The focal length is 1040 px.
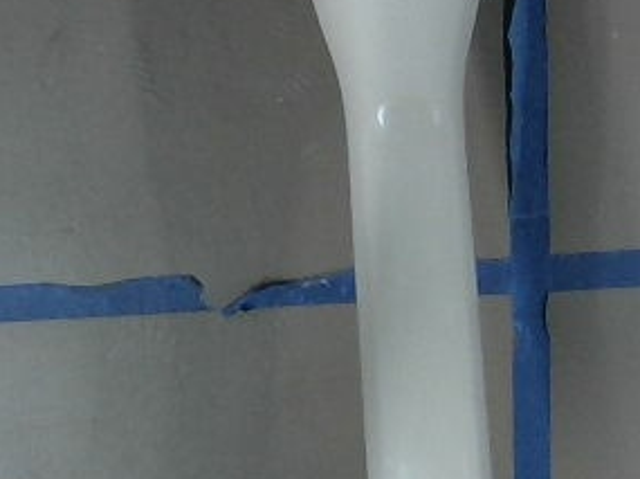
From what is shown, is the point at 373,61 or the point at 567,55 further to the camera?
the point at 567,55

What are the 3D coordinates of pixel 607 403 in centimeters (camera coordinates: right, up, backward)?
(7.6, -4.3, -27.4)

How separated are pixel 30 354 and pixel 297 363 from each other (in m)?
0.07

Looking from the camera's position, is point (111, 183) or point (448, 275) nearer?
point (448, 275)

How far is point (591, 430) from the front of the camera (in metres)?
0.28

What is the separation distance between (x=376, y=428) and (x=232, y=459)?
95 millimetres

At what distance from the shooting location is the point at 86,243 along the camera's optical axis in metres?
0.26

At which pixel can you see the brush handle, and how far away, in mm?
(414, 277), 191 mm

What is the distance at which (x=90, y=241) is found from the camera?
0.26m

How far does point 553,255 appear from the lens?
26.4 centimetres

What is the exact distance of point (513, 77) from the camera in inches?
9.95

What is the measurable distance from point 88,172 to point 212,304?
45 mm

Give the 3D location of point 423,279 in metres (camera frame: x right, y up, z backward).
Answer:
(0.019, -0.007, -0.191)

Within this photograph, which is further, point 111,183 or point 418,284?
point 111,183

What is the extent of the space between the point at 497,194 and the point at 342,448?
7.9cm

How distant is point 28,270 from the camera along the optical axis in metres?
0.27

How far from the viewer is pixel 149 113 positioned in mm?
256

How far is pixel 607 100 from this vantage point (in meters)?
0.26
